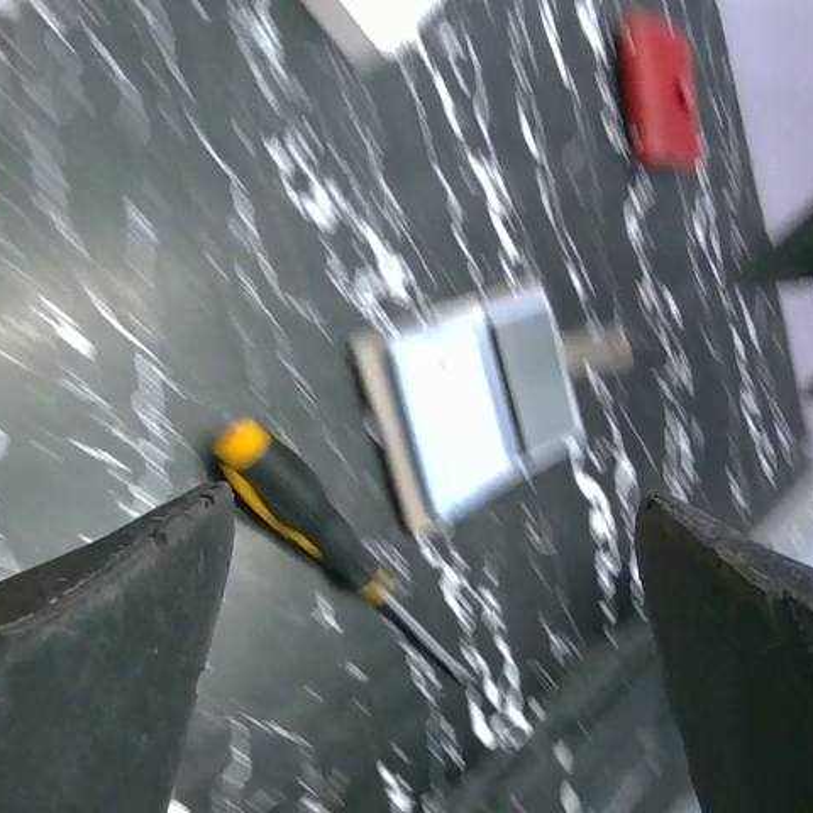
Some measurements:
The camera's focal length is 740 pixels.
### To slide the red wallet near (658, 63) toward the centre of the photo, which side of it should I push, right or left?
right

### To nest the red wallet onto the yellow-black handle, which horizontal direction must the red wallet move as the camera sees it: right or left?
left

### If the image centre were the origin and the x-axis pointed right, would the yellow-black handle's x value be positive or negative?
negative

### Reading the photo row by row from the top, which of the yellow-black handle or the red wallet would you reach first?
the red wallet

